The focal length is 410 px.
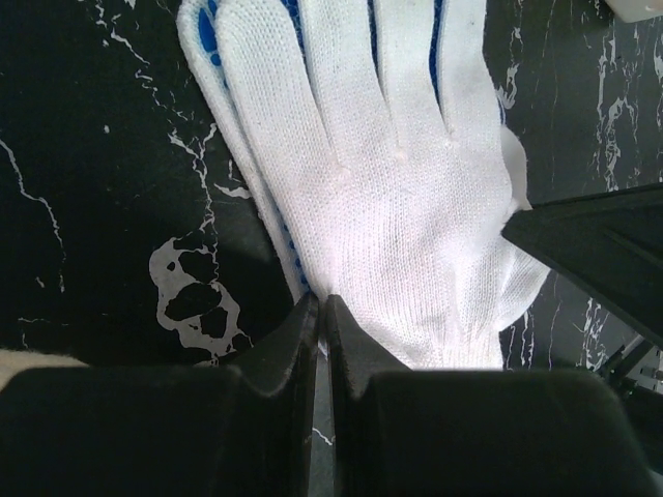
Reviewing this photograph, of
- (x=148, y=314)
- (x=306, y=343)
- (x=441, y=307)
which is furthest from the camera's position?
(x=441, y=307)

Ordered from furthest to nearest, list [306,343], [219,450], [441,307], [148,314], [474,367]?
[474,367], [441,307], [148,314], [306,343], [219,450]

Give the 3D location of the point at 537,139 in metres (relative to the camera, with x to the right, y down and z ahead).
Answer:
(0.122, -0.064, 0.229)

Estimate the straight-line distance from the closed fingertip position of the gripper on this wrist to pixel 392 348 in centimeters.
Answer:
3.7

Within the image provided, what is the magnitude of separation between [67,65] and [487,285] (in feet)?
0.559

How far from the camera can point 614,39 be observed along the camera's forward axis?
265 millimetres

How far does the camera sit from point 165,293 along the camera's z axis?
0.406ft

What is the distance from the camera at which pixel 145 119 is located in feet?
0.370

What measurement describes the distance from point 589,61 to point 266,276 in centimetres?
25.1

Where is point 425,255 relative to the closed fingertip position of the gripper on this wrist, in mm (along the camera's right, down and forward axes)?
(41, -17, 12)

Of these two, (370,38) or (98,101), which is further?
(370,38)

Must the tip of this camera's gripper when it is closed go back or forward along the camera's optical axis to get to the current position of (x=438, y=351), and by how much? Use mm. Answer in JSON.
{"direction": "forward", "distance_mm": 24}

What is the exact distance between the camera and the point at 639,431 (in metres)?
0.326

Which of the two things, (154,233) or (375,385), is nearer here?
(375,385)

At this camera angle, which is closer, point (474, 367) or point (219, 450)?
point (219, 450)

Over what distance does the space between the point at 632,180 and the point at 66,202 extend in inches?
15.01

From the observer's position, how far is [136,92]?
0.111 m

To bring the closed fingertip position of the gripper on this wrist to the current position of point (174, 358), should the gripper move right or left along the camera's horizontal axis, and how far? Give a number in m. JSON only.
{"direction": "left", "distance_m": 0.047}

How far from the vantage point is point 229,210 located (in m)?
0.131

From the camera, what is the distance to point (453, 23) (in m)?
0.159

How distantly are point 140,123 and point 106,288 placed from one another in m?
0.047

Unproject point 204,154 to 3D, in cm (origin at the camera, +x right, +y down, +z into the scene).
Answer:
(-3.6, -3.0, 12.4)

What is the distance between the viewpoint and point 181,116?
0.118 metres

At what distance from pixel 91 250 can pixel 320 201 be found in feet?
0.228

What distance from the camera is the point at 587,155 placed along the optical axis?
0.269 metres

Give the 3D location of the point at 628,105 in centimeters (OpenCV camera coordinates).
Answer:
(22.2, -10.7, 29.2)

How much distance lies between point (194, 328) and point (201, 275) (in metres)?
0.017
